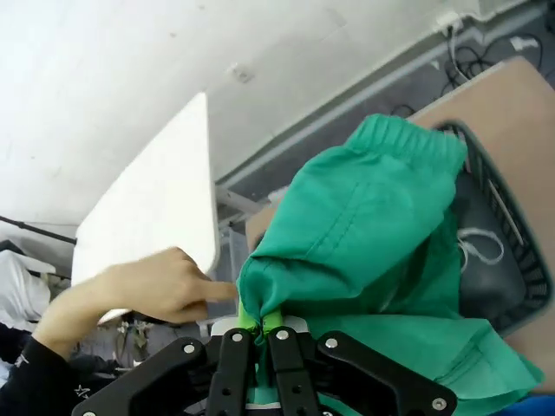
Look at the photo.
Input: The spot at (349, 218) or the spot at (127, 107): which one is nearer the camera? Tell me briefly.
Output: The spot at (349, 218) is closest.
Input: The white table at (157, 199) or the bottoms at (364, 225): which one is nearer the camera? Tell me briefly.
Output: The bottoms is closest.
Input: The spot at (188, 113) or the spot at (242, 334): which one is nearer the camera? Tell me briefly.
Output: The spot at (242, 334) is closest.
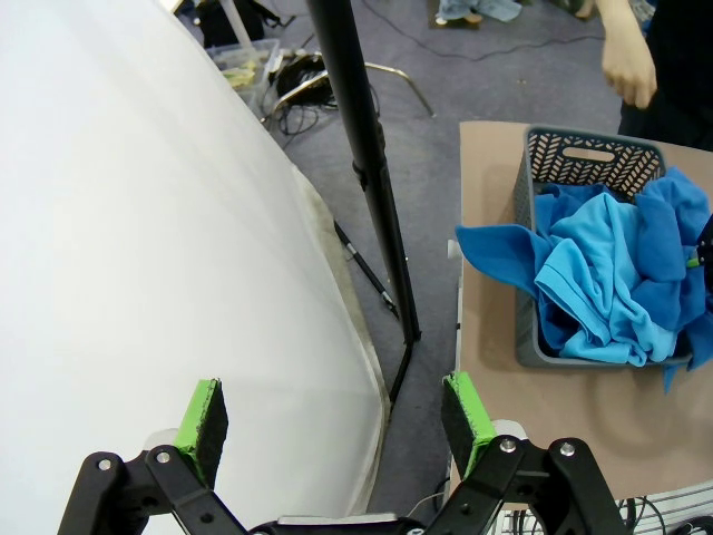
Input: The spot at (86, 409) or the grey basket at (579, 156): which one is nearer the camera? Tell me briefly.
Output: The spot at (86, 409) is closest.
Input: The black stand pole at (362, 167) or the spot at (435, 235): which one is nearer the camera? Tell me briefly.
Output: The black stand pole at (362, 167) is closest.
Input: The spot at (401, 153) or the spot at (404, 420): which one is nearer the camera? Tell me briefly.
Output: The spot at (404, 420) is closest.
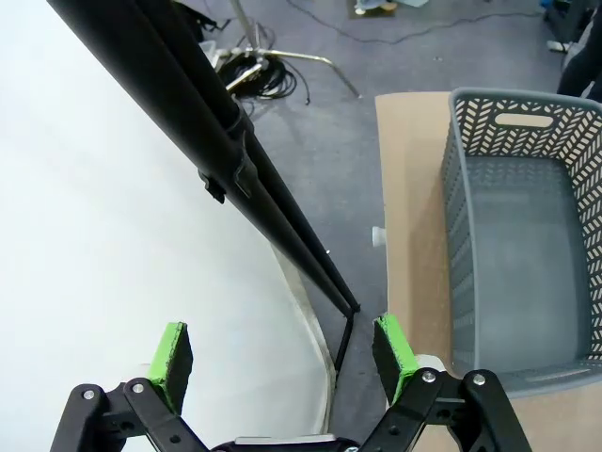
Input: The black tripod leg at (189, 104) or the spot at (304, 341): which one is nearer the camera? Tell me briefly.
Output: The black tripod leg at (189, 104) is closest.
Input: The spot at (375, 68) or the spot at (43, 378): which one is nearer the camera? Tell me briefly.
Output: The spot at (43, 378) is closest.
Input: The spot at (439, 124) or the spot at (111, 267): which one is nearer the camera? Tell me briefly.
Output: The spot at (111, 267) is closest.
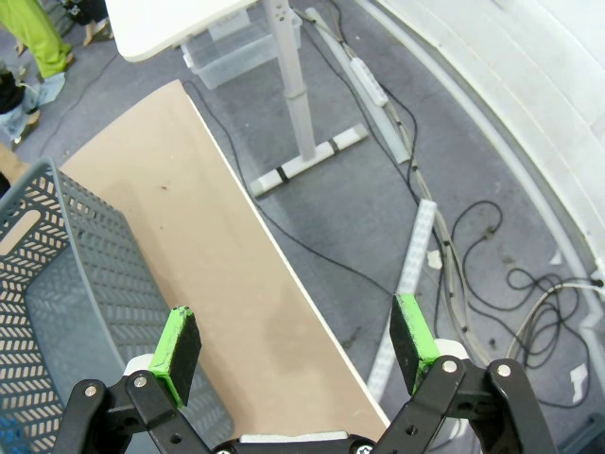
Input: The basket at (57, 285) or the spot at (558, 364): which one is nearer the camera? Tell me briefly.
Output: The basket at (57, 285) is closest.
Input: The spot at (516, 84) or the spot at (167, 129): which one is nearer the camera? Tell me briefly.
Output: The spot at (167, 129) is closest.
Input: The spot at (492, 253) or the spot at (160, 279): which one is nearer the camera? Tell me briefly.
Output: The spot at (160, 279) is closest.
